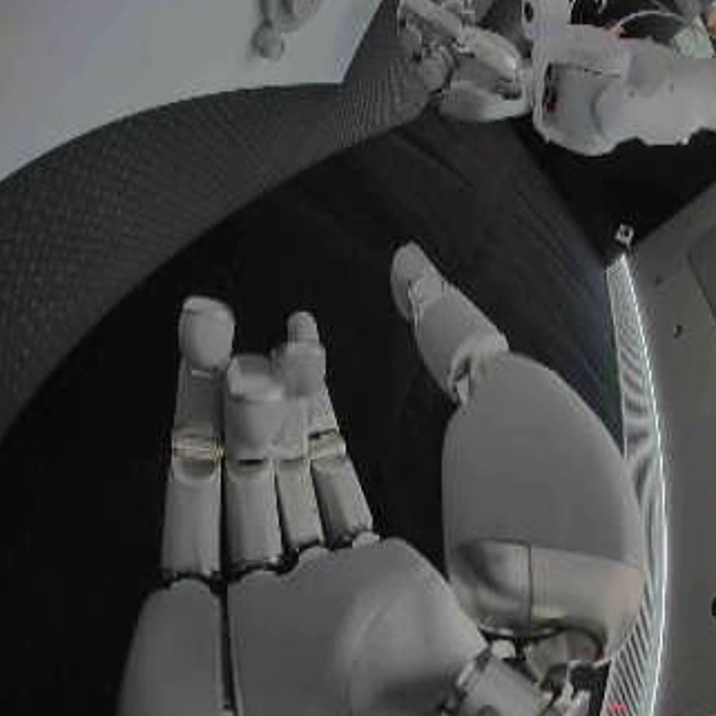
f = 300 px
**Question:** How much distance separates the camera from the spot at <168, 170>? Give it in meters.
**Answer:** 0.200 metres or so.

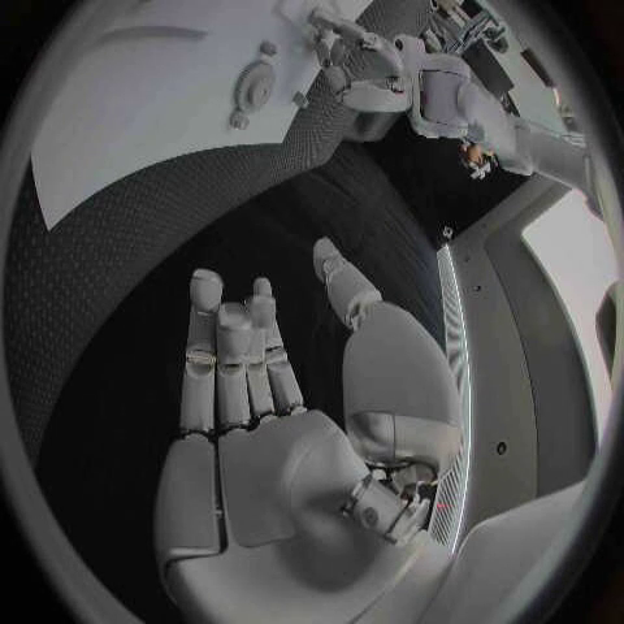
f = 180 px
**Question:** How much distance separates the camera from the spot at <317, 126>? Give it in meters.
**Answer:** 0.379 metres or so.

